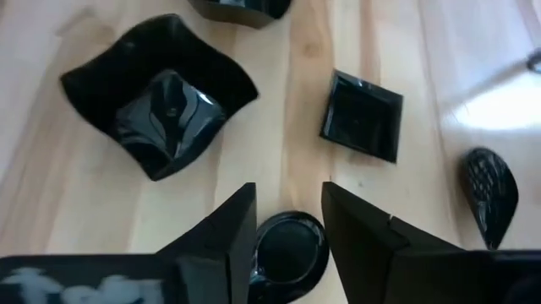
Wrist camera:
Q: In a photo editor, should I drag the square right or left to bring it horizontally closer to the teardrop?
A: right
Q: Suppose the picture is mirrored top-to-bottom. Is the square then to the right or left of the teardrop?
A: left
Q: After mirroring the image left-to-right, which would appear higher, the square or the teardrop?
A: the square
